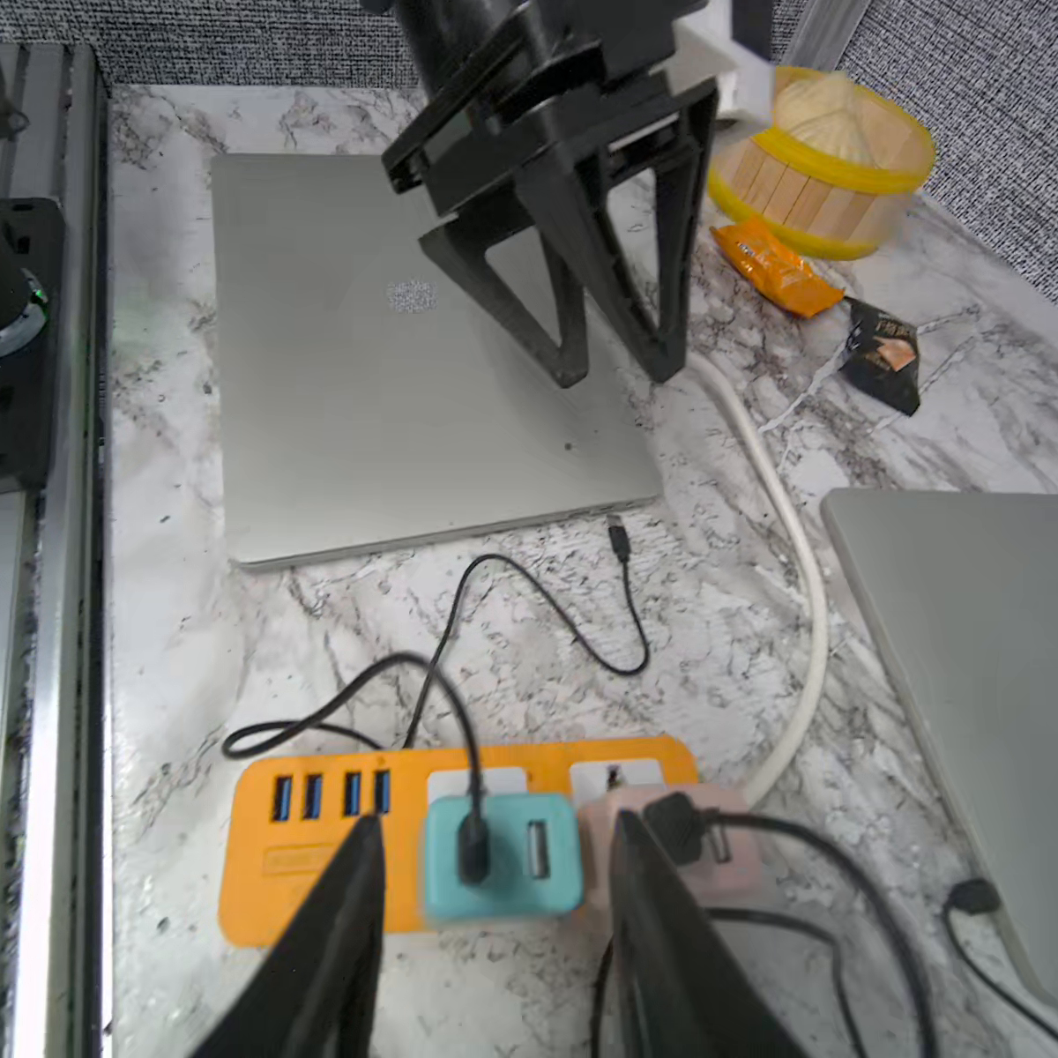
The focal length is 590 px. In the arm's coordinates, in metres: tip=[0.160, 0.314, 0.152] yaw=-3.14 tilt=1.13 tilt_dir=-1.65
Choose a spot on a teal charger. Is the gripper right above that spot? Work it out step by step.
Teal charger: at (536, 883)
Spot straight below the gripper: (463, 903)
Gap right in the picture ≈ 0.018 m
Gap up in the picture ≈ 0.005 m
Picture right, in the arm's axes = (cos(yaw), sin(yaw)) = (cos(-3.14), sin(-3.14)) = (-1.000, -0.002)
Picture up, in the arm's axes = (-sin(yaw), cos(yaw)) = (0.002, -1.000)
Move = gap right · picture right + gap up · picture up = 0.018 · (-1.000, -0.002) + 0.005 · (0.002, -1.000) = (-0.018, -0.005) m
Goal = tip + move = (0.160, 0.314) + (-0.018, -0.005) = (0.142, 0.309) m
Distance to move = √((-0.018)² + (-0.005)²) = 0.019 m
Lined up (within 0.02 m)? 0.019 < 0.02, so yes
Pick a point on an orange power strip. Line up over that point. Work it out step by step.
Orange power strip: at (301, 799)
Spot straight below the gripper: (463, 903)
Gap right in the picture ≈ -0.050 m
Gap up in the picture ≈ 0.030 m
Picture right, in the arm's axes = (cos(yaw), sin(yaw)) = (cos(-3.14), sin(-3.14)) = (-1.000, -0.002)
Picture up, in the arm's axes = (-sin(yaw), cos(yaw)) = (0.002, -1.000)
Move = gap right · picture right + gap up · picture up = -0.050 · (-1.000, -0.002) + 0.030 · (0.002, -1.000) = (0.050, -0.030) m
Goal = tip + move = (0.160, 0.314) + (0.050, -0.030) = (0.210, 0.284) m
Distance to move = √(0.050² + (-0.030)²) = 0.058 m
Lined up before the move (within 0.02 m)? 0.058 ≥ 0.02, so no
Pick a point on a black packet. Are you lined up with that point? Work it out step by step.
Black packet: at (883, 354)
Spot straight below the gripper: (463, 903)
Gap right in the picture ≈ 0.270 m
Gap up in the picture ≈ 0.304 m
Picture right, in the arm's axes = (cos(yaw), sin(yaw)) = (cos(-3.14), sin(-3.14)) = (-1.000, -0.002)
Picture up, in the arm's axes = (-sin(yaw), cos(yaw)) = (0.002, -1.000)
Move = gap right · picture right + gap up · picture up = 0.270 · (-1.000, -0.002) + 0.304 · (0.002, -1.000) = (-0.269, -0.305) m
Goal = tip + move = (0.160, 0.314) + (-0.269, -0.305) = (-0.109, 0.009) m
Distance to move = √((-0.269)² + (-0.305)²) = 0.407 m
Lined up (within 0.02 m)? 0.407 ≥ 0.02, so no
